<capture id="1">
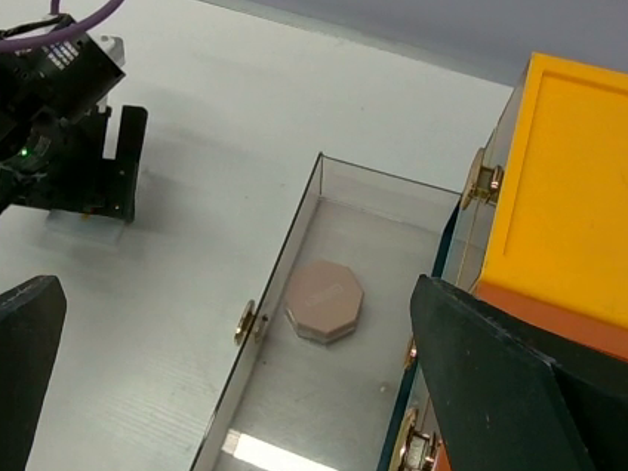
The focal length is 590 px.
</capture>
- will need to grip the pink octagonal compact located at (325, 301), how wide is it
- 6 centimeters.
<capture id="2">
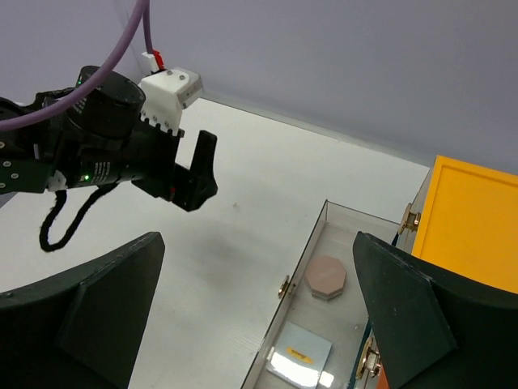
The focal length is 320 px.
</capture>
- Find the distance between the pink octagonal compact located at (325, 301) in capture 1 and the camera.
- 50 centimeters.
